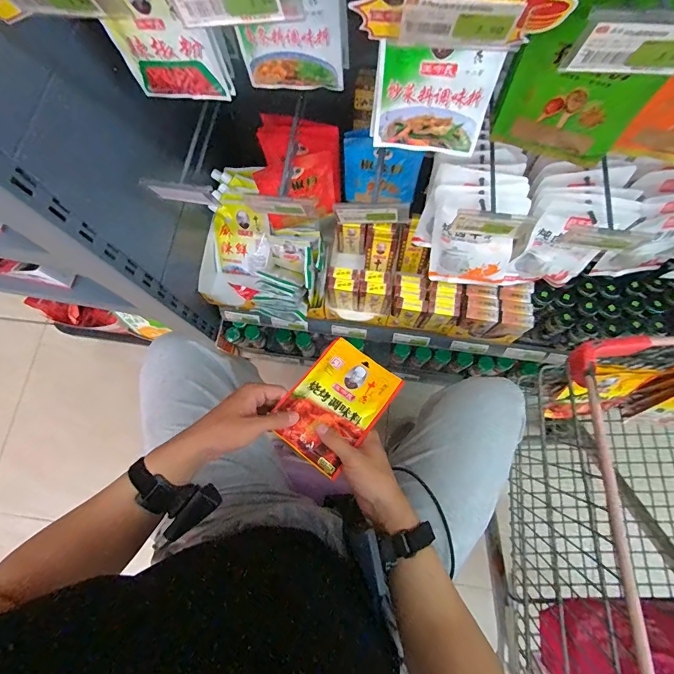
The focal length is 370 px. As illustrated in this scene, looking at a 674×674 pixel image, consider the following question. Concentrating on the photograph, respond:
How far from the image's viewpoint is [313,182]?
61.8cm

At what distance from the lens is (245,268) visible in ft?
2.795

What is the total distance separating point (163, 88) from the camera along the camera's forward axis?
46.5 centimetres

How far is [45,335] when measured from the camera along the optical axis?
4.098 feet

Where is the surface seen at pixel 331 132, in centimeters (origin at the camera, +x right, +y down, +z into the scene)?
(-0.8, -31.2, 57.0)

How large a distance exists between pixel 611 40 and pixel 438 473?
511mm

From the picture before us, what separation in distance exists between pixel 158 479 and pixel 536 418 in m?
0.635

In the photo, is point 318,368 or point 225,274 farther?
point 225,274

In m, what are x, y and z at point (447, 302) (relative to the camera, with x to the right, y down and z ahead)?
(0.215, -0.067, 0.726)

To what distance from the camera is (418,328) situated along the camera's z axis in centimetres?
79.6

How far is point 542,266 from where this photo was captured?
1.967 ft

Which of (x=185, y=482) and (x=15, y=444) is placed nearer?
(x=185, y=482)

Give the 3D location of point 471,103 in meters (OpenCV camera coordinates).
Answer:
(0.135, -0.234, 0.375)

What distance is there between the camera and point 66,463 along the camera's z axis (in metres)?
1.180

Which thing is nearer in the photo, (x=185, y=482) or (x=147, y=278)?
(x=185, y=482)

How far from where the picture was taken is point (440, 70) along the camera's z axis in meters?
0.355

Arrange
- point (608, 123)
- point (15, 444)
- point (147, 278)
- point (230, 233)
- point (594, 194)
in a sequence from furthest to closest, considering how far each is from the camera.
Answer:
point (15, 444), point (230, 233), point (147, 278), point (594, 194), point (608, 123)

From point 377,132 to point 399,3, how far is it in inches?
6.61

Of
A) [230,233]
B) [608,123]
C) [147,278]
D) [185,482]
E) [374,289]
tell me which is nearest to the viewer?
[608,123]

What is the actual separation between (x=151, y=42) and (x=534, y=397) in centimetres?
78.9

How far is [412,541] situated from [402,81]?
49.1 centimetres

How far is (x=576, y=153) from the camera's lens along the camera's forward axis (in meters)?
0.410

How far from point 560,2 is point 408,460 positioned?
0.544 metres
